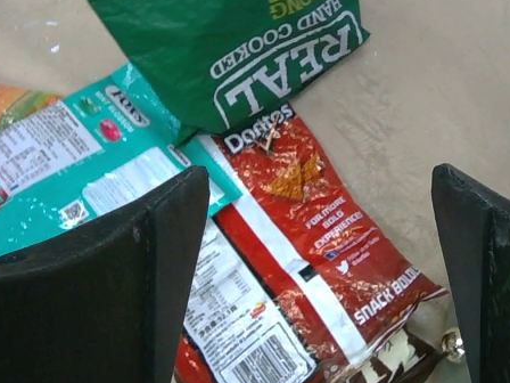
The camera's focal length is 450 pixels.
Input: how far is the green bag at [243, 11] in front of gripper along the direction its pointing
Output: About 166 mm
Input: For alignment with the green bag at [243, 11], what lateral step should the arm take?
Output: Left by 52 mm
